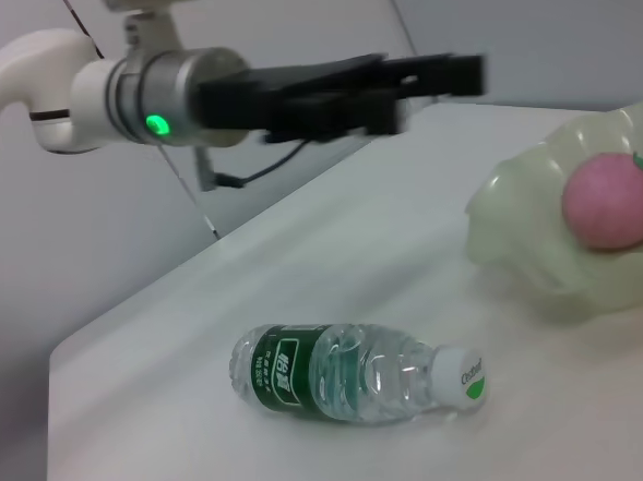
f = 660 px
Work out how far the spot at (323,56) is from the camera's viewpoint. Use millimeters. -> 853 millimeters, roughly.
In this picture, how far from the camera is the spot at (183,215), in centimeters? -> 85.3 centimeters or so.
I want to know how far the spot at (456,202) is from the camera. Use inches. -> 24.3 inches from the camera.
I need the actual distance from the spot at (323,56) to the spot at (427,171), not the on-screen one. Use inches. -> I'd say 9.5 inches.
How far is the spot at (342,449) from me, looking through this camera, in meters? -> I'd estimate 0.405 meters.
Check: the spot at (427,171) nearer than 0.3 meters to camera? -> No
